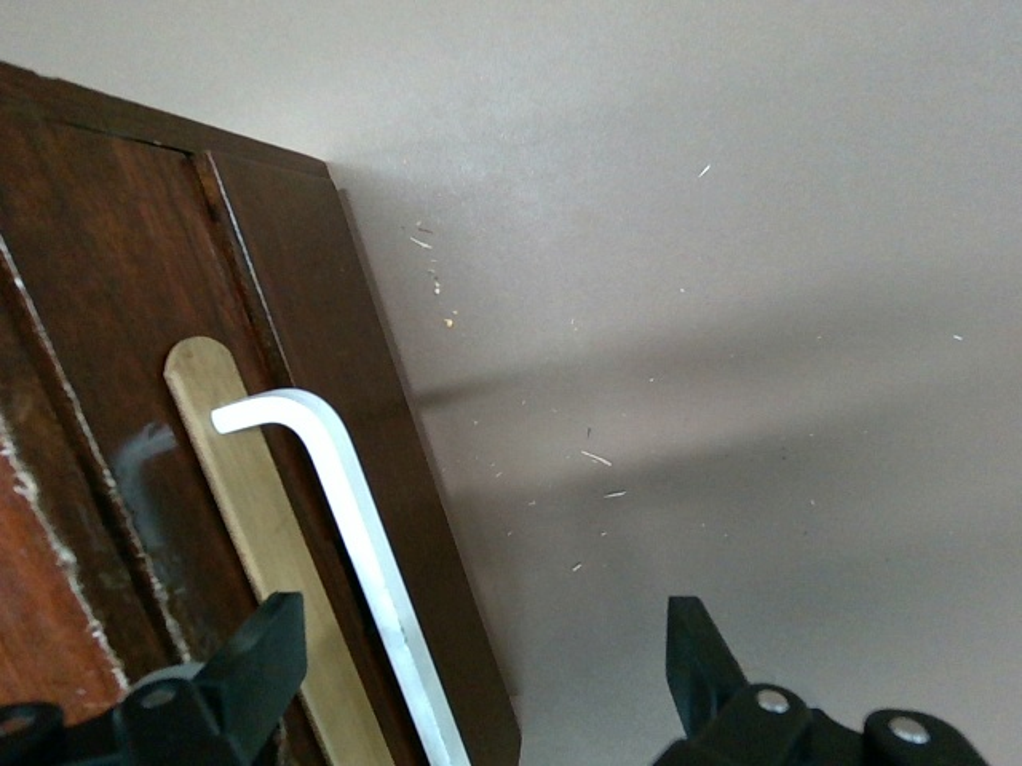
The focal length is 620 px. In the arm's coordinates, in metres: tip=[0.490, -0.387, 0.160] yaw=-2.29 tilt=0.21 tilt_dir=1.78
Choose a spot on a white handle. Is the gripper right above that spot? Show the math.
White handle: at (293, 407)
Spot straight below the gripper: (537, 425)
Error right in the image ≈ -0.053 m
Error up in the image ≈ 0.055 m
Image right, in the arm's axes = (cos(yaw), sin(yaw)) = (cos(-2.29), sin(-2.29)) = (-0.659, -0.752)
Image up, in the arm's axes = (-sin(yaw), cos(yaw)) = (0.752, -0.659)
Move = error right × image right + error up × image up = -0.053 × (-0.659, -0.752) + 0.055 × (0.752, -0.659) = (0.076, 0.004) m
Goal = tip + move = (0.490, -0.387) + (0.076, 0.004) = (0.566, -0.383) m
Distance to move = √(0.076² + 0.004²) = 0.076 m
Lined up (within 0.02 m)? 0.076 ≥ 0.02, so no
